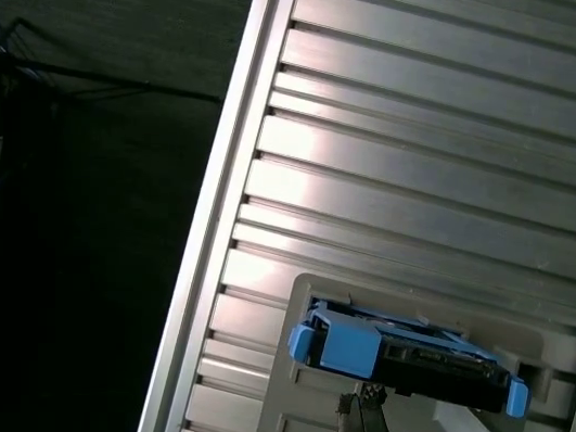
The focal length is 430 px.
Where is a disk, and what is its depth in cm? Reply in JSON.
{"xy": [414, 358], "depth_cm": 21.0}
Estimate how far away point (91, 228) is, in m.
1.155
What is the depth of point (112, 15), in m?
1.184
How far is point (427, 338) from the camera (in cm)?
25.3
